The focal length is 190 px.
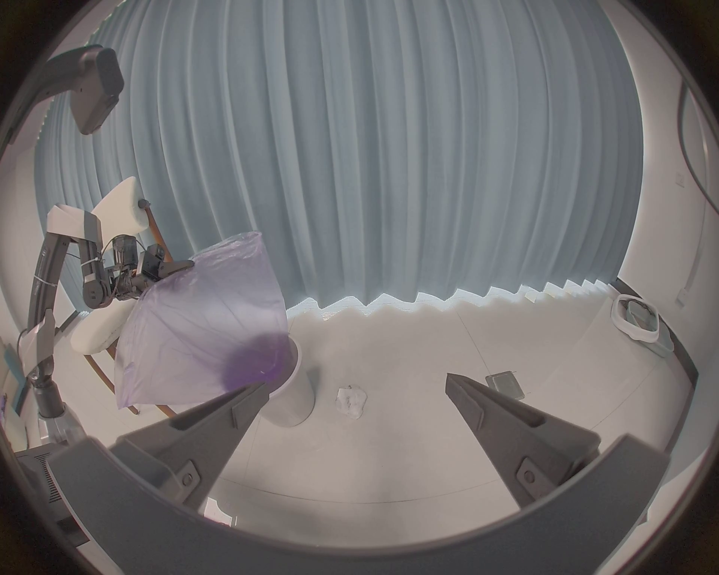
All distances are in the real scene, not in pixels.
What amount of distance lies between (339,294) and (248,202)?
56.8 centimetres

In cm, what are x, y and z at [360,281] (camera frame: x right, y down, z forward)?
(1.0, -3.3, 90.2)

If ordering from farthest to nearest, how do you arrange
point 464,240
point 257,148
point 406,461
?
point 464,240, point 257,148, point 406,461

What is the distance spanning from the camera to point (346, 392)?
565mm

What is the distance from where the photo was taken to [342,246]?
0.784 metres

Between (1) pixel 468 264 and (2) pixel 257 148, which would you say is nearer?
(2) pixel 257 148

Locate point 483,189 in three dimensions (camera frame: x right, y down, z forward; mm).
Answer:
(502, -398, 649)

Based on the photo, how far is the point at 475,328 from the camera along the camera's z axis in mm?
755

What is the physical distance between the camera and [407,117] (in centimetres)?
50.4

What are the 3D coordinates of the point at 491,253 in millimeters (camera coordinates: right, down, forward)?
(639, -169, 813)

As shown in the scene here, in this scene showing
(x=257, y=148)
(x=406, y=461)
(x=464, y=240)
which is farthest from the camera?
(x=464, y=240)

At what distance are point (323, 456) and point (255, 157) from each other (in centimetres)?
99.1

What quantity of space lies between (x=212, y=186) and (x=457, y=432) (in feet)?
3.977

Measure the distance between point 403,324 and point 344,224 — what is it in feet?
1.555

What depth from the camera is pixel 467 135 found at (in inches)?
21.00

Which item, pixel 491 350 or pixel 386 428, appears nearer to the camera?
pixel 386 428

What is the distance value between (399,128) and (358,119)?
0.139 meters

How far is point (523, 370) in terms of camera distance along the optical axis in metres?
0.555

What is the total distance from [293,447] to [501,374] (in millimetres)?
710

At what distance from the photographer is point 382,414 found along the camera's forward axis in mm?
506

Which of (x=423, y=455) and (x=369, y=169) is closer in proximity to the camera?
(x=423, y=455)

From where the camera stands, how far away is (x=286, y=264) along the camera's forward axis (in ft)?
2.766

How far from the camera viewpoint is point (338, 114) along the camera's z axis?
0.497 metres
